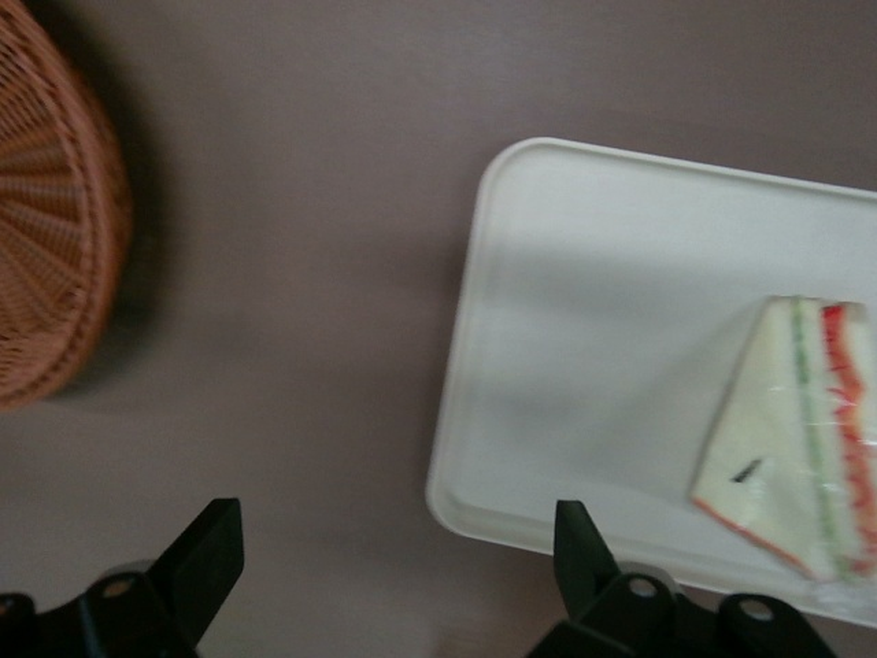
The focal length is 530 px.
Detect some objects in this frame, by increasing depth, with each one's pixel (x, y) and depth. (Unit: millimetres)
- white plastic tray: [610, 300]; 314 mm
- wrapped sandwich: [789, 461]; 316 mm
- brown wicker basket: [65, 198]; 331 mm

